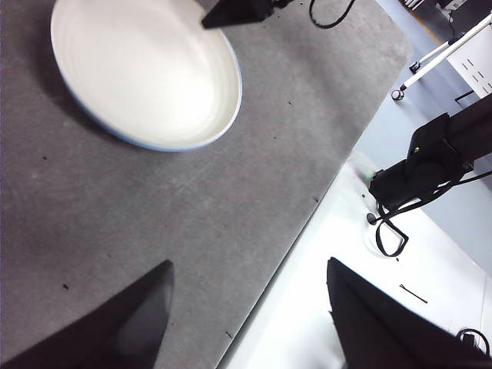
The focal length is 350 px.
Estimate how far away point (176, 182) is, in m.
0.388
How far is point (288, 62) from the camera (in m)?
0.583
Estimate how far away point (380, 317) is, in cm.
8.1
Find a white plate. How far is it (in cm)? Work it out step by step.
Pixel: (156, 77)
Edges: (62, 75), (240, 75)
Span in the image = 240 − 62 = 178 px
True span ≈ 21.2 cm
Distance from the camera = focal length × true span ÷ span in the image = 350 × 21.2 ÷ 178 = 41.7 cm
